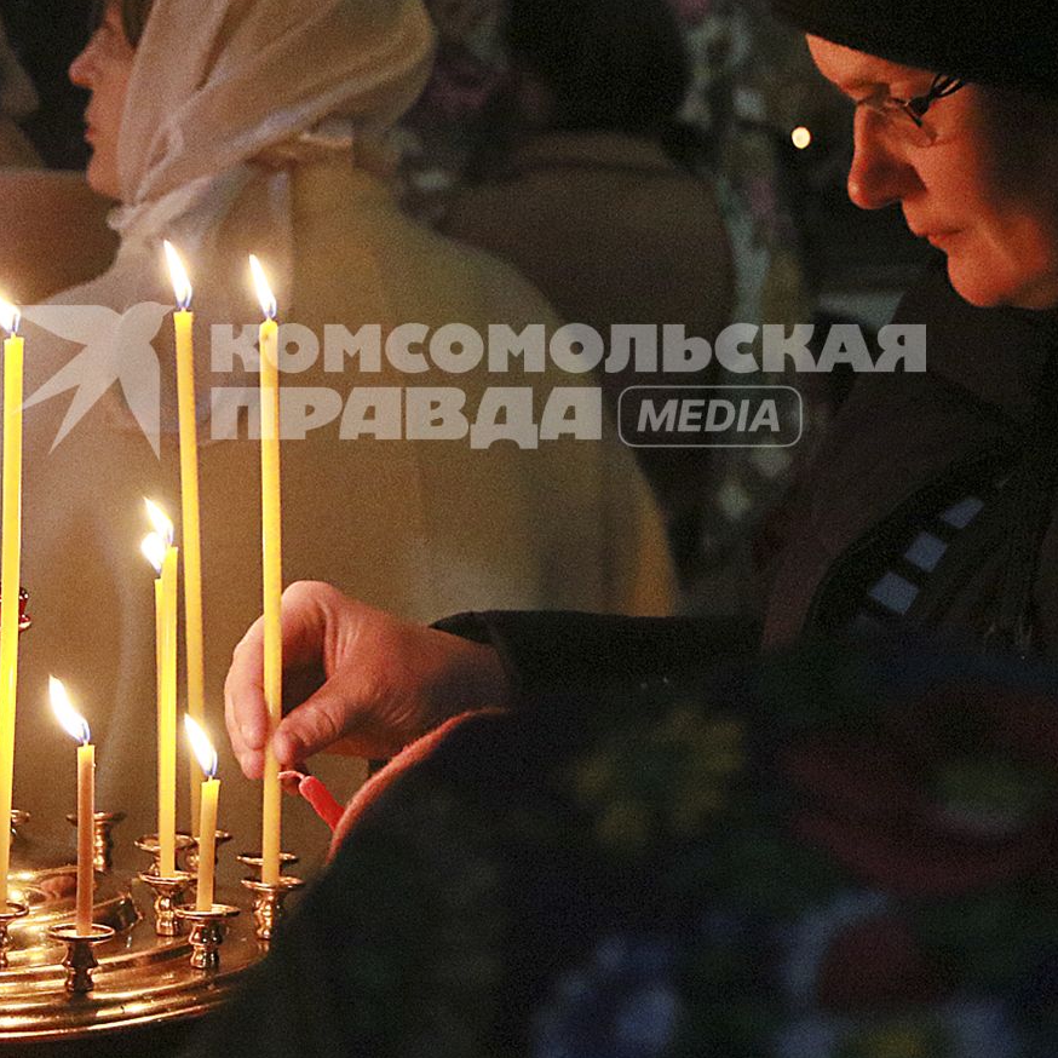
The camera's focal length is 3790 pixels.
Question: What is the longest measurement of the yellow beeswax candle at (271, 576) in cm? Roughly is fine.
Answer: 28 centimetres

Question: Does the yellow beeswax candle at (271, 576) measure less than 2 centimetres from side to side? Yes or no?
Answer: Yes

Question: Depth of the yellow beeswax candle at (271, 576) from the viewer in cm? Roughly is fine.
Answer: 166 centimetres

